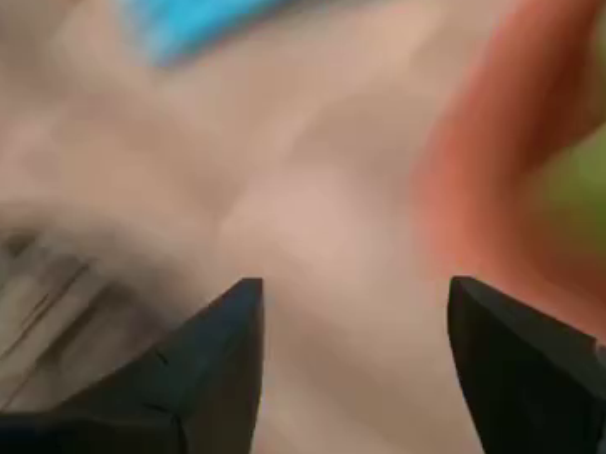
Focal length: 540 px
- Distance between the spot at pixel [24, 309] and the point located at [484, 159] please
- From the spot at pixel [24, 309] to the point located at [484, 159] it is 0.388 meters.
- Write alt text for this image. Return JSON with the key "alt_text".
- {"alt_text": "Blurry close-up from a gripper camera, with two dark jaws over a beige surface, a blue object at the top and an orange and green shape on the right."}
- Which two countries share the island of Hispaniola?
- Haiti and the Dominican Republic share Hispaniola.
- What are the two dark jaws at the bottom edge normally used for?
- They're normally used for gripping and picking up objects.
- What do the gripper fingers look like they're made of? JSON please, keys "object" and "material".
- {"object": "gripper fingers", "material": "dark plastic or rubber, hard to tell which"}
